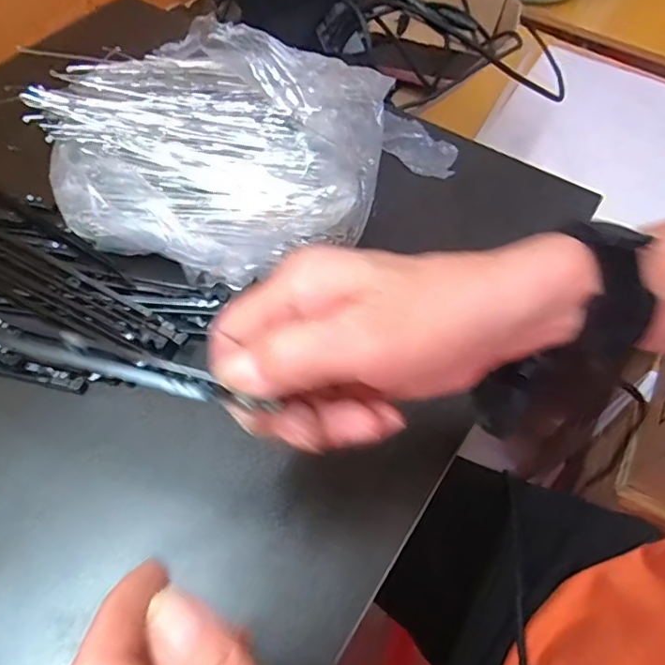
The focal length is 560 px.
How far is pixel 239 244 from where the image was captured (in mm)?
352

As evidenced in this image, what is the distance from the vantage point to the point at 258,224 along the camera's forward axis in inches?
13.77

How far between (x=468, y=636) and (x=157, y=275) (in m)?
0.433

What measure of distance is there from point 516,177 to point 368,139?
0.130 meters

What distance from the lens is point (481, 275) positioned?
0.211 meters

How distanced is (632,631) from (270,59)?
0.432 metres

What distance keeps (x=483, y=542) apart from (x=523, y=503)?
5.5 centimetres

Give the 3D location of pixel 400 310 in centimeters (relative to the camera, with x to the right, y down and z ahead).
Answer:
(2.3, -0.7, 19.5)

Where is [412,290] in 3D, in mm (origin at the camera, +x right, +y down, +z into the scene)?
(28, -15, 200)

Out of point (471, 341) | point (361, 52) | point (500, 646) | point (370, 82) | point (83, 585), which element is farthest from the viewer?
point (361, 52)

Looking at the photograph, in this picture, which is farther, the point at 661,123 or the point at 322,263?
the point at 661,123

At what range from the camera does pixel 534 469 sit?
55.8 cm

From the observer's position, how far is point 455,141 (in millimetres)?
473

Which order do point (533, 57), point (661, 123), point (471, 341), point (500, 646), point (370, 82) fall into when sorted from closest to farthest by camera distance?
point (471, 341)
point (370, 82)
point (500, 646)
point (533, 57)
point (661, 123)

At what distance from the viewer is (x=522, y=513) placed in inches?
21.35

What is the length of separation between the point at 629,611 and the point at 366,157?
0.347 meters

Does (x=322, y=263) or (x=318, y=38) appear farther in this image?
(x=318, y=38)

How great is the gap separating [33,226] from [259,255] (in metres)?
0.164

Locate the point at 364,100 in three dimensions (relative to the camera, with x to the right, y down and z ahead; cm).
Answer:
(2.3, -16.8, 41.7)

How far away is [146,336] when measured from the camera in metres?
0.334

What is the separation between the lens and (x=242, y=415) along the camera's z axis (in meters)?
0.210

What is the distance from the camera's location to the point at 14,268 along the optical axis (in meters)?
0.362

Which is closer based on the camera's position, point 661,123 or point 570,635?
point 570,635
